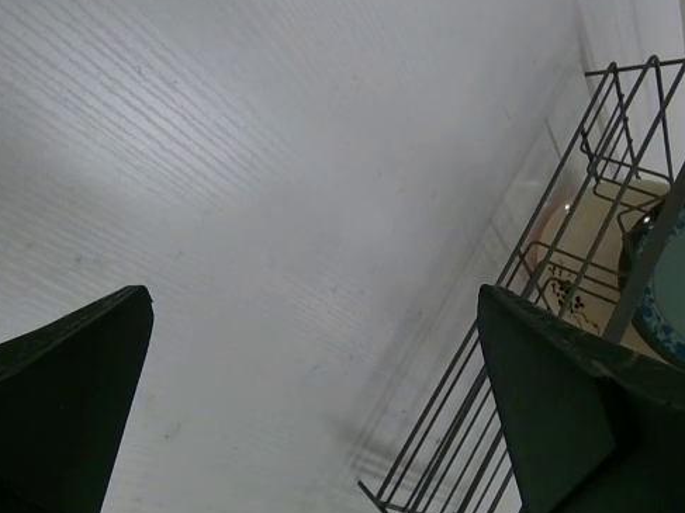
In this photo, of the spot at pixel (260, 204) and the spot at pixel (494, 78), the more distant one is the spot at pixel (494, 78).
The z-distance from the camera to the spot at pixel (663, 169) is 64.2 centimetres.
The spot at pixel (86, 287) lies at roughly 19.6 centimetres from the camera.
